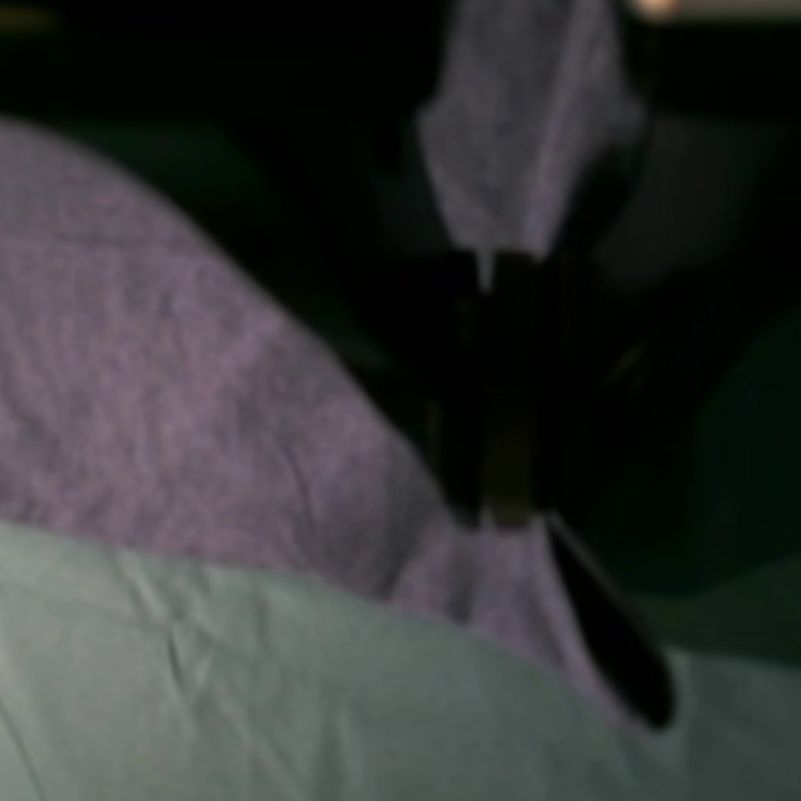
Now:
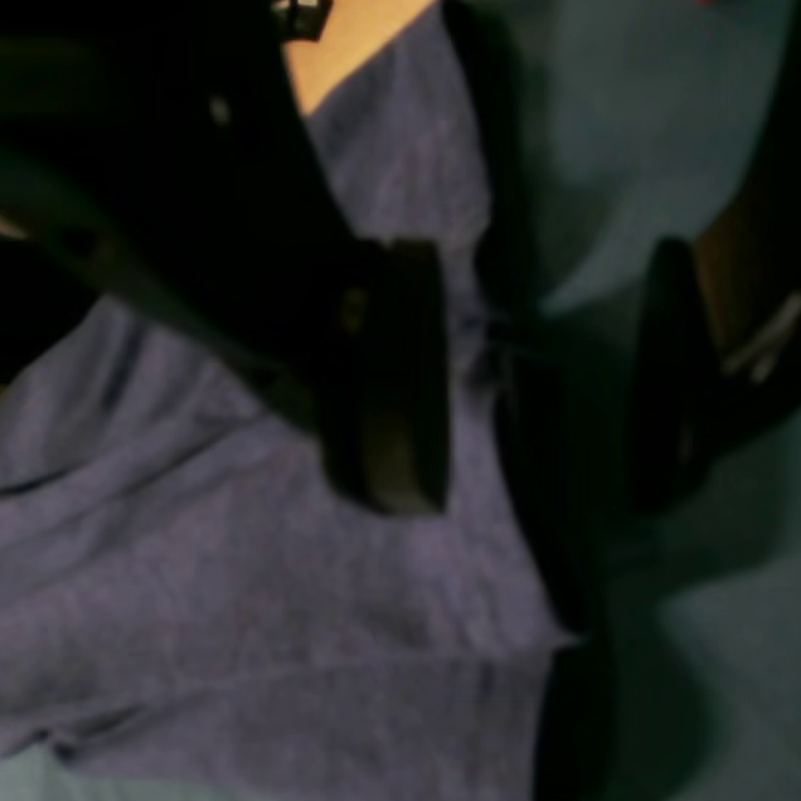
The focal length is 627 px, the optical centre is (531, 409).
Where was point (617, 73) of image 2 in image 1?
out of view
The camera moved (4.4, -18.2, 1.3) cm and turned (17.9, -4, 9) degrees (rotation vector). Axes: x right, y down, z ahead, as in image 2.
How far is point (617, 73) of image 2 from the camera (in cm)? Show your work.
In image 1: out of view, so can't triangulate
Depth by eye: about 16.5 cm
